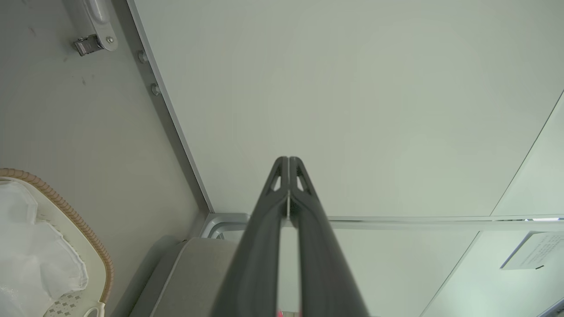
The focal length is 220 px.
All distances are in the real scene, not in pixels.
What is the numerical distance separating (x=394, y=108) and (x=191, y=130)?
619 millimetres

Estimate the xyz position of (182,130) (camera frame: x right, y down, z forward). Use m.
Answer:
(-0.333, -0.068, 0.709)

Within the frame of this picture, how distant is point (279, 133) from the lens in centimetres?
68.3

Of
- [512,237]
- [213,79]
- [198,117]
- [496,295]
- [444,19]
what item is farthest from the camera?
[496,295]

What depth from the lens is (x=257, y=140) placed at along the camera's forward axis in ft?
2.311

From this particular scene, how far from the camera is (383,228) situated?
2.758 feet

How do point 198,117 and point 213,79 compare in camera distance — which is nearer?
point 213,79

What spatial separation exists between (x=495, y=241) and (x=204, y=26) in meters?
1.266

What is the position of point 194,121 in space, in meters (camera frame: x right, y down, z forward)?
(-0.283, -0.097, 0.685)

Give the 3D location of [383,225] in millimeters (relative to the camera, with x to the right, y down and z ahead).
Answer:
(394, 293, 840)

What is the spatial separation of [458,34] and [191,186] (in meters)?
0.983

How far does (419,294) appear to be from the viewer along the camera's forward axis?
43.05 inches

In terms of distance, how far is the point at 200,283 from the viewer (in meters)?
0.569

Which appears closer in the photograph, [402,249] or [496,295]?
[402,249]

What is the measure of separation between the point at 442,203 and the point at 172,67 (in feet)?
3.233

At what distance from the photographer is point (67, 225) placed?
1.039ft

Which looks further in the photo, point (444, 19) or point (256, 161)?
point (256, 161)

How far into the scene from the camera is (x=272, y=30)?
1.718 feet

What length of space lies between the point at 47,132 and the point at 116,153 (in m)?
0.168

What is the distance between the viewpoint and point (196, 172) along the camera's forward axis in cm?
81.0

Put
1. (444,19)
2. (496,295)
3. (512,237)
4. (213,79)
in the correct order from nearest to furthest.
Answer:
(444,19)
(213,79)
(512,237)
(496,295)

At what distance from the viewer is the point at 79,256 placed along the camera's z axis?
1.152 feet

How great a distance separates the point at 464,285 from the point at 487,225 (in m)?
0.493
